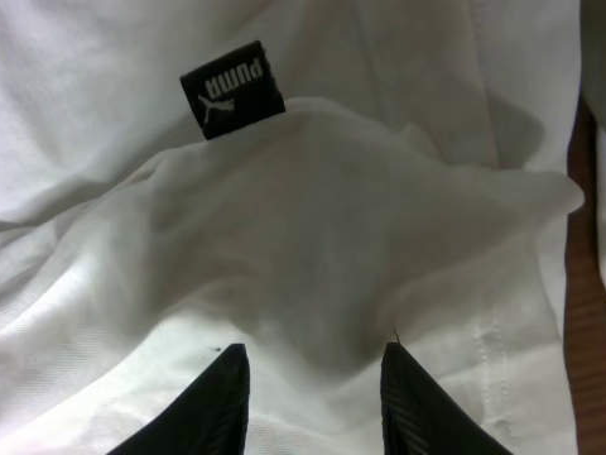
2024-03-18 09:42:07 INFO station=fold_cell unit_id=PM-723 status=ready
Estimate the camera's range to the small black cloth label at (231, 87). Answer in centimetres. 9.4 centimetres
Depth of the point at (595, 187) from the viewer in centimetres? 11.4 centimetres
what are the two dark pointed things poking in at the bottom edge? gripper fingers
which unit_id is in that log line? PM-723
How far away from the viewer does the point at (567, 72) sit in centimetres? 9.8 centimetres
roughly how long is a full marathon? about 42.2 km
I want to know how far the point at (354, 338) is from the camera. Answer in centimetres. 11.6 centimetres
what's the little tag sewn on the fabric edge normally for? It shows the brand of the item it's sewn onto.
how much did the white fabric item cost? can't tell from the photo
